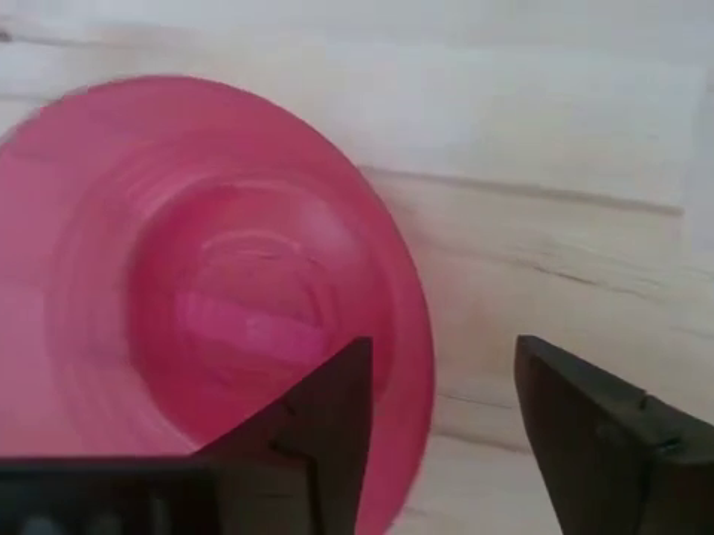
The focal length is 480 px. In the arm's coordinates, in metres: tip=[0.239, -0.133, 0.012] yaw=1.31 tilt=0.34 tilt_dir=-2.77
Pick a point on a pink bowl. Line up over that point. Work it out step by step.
Pink bowl: pixel (176, 283)
Going straight down, the gripper lands at: (456, 326)
Gap right in the picture ≈ -0.086 m
Gap up in the picture ≈ 0.011 m
Picture right, in the arm's axes = (cos(yaw), sin(yaw)) = (cos(1.31), sin(1.31)) = (0.258, 0.966)
Picture up, in the arm's axes = (-sin(yaw), cos(yaw)) = (-0.966, 0.258)
Move = gap right · picture right + gap up · picture up = -0.086 · (0.258, 0.966) + 0.011 · (-0.966, 0.258) = (-0.033, -0.080) m
New position = tip + move = (0.239, -0.133) + (-0.033, -0.080) = (0.206, -0.213) m
Length of the move = √((-0.033)² + (-0.080)²) = 0.087 m
Already lined up (within 0.02 m)? 0.087 ≥ 0.02, so no
